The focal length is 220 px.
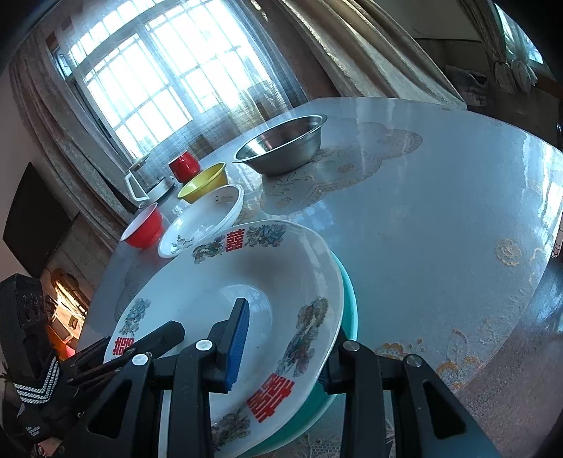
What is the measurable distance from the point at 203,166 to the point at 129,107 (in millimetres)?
1032

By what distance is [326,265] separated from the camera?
0.115 m

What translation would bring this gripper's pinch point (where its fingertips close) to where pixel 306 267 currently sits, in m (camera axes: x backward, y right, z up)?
(-0.001, 0.017, 0.023)

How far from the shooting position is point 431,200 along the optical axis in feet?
0.522

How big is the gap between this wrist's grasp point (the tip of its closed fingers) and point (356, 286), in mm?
58

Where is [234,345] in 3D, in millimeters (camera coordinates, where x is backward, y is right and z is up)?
(-81, -17, -41)

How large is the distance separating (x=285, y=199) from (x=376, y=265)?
155 millimetres

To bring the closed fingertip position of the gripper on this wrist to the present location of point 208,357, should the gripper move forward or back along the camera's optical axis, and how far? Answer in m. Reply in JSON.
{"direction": "back", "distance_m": 0.058}

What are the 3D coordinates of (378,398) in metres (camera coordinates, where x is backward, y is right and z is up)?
(-0.049, 0.031, -0.047)

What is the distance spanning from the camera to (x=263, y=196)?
306 mm

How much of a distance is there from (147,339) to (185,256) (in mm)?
95

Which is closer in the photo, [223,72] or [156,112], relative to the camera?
[223,72]

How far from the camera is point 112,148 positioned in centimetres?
83.3

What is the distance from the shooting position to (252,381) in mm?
112

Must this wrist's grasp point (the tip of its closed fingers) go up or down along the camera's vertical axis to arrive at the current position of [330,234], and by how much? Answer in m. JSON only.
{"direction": "up", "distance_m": 0.047}

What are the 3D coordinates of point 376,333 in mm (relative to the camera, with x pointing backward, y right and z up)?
(-115, 61, -53)

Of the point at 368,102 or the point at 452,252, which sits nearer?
the point at 452,252

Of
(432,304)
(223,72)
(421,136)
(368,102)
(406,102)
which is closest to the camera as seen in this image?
(432,304)

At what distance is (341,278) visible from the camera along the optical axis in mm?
101

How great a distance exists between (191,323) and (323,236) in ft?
0.466

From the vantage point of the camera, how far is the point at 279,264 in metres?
0.155

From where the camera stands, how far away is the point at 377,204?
19.0cm

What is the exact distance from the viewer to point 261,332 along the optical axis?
138mm

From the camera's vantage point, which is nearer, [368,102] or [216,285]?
[216,285]

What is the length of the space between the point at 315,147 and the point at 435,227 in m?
0.225

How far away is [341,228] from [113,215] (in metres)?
1.339

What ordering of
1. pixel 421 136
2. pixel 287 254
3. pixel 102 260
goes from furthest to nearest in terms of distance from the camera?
pixel 102 260
pixel 421 136
pixel 287 254
